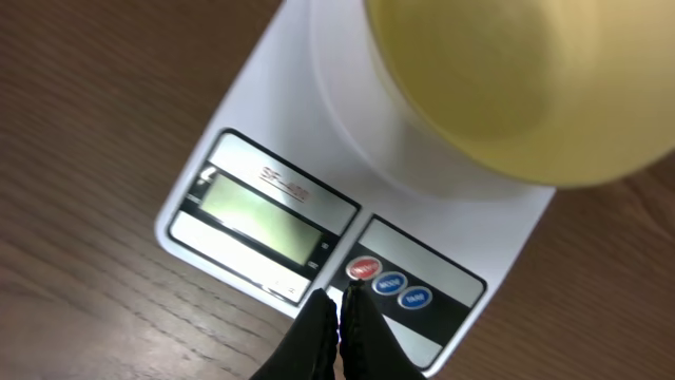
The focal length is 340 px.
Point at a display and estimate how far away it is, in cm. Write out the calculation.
Location: (245, 211)
Edge pixels: (207, 191), (312, 251)
Apparent span = sqrt((312 - 207)^2 + (251 - 191)^2) = 121 px
True span: about 5.2 cm
Depth = focal length * true span / apparent span = 340 * 5.2 / 121 = 14.6 cm
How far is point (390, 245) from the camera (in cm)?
15.5
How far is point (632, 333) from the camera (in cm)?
20.1
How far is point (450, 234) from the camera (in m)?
0.157
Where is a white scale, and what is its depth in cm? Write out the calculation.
Location: (310, 205)
Edge pixels: (222, 102), (508, 267)
Apparent span = sqrt((508 - 222)^2 + (267 - 102)^2) = 330 px
True span: about 15.0 cm
Depth = focal length * true span / apparent span = 340 * 15.0 / 330 = 15.5 cm
